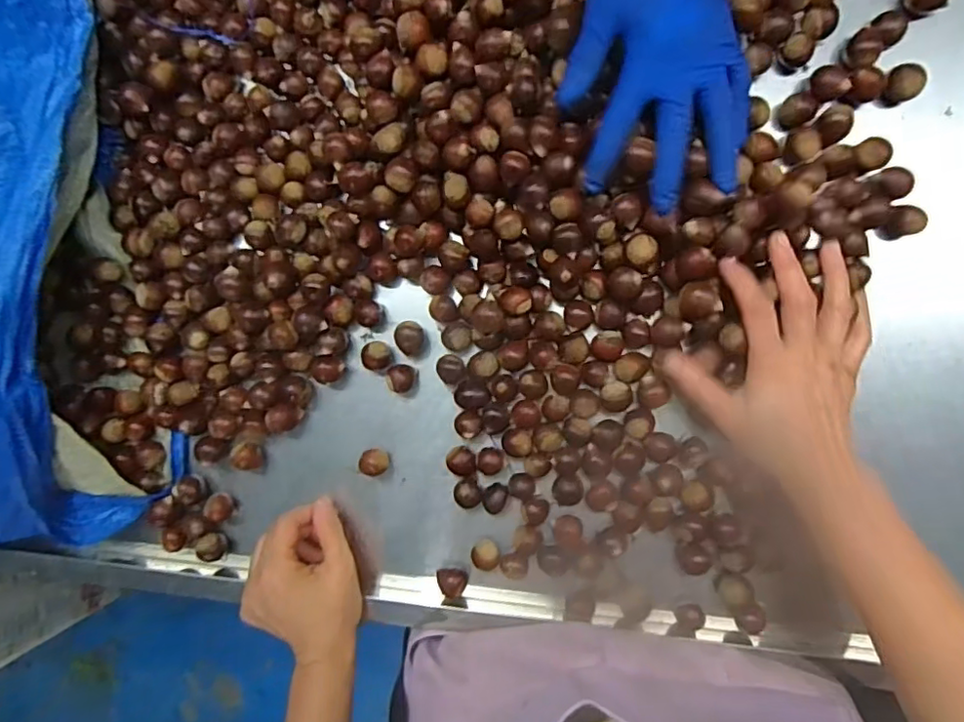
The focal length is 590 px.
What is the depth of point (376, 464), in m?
0.46
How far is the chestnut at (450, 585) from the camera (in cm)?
46.4
